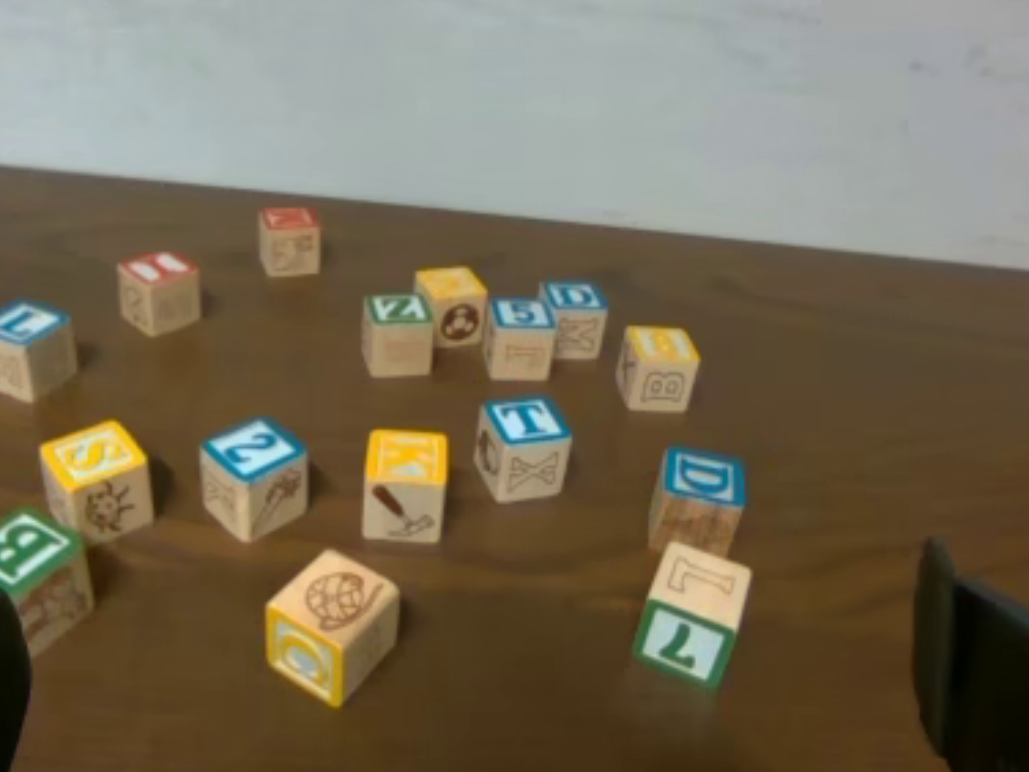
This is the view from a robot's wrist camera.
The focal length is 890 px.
(1) Any idea how far the wooden block at [685, 636] is from the yellow block at [406, 455]? Tell me briefly.
Solution: 11.8 centimeters
(2) I'm curious how wide the wooden block at [685, 636] is. Tell me briefly.
Solution: 3.0 centimeters or so.
(3) I want the one farther from the camera, the wooden block at [685, 636] or the yellow block at [406, 455]. Answer in a sentence.
Solution: It would be the yellow block.
